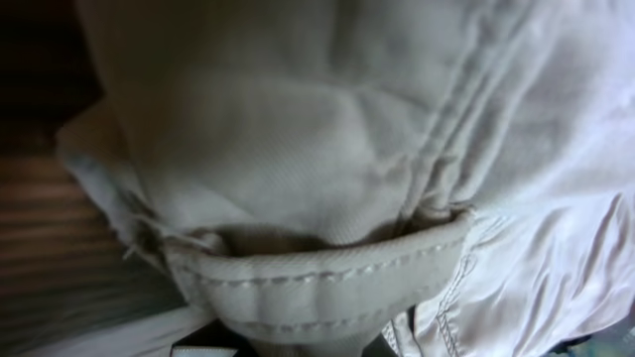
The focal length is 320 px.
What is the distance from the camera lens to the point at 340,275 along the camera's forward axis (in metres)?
0.065

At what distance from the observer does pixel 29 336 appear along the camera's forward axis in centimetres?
6.6

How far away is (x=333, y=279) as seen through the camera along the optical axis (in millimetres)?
65

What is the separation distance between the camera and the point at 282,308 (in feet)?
0.210
